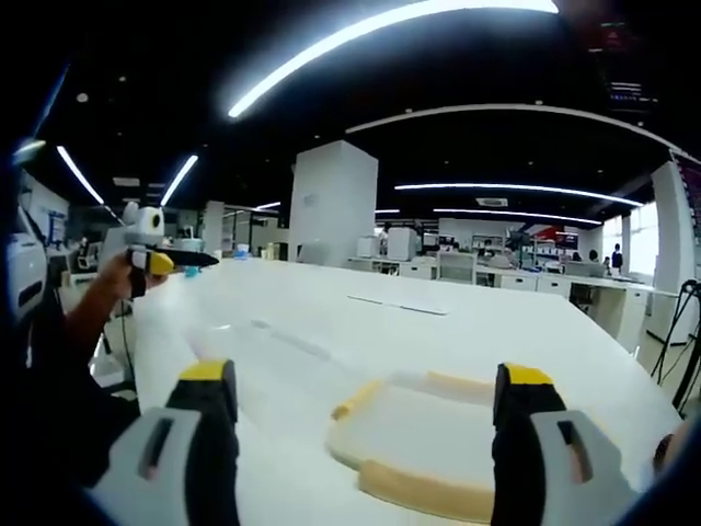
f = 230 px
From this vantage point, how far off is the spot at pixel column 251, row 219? Depth: 4.514 metres.
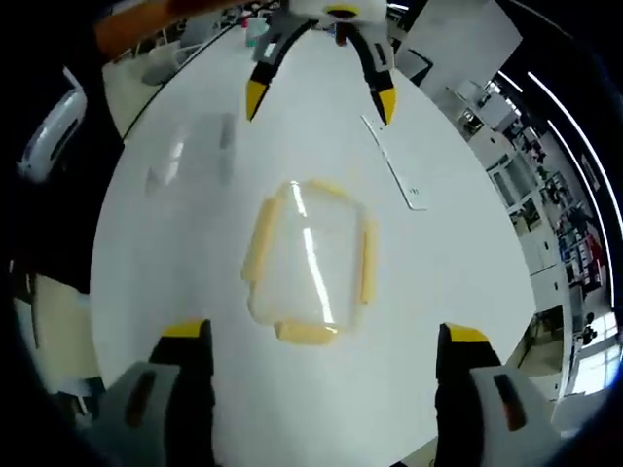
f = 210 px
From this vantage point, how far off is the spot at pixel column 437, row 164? Depth: 0.477 metres.
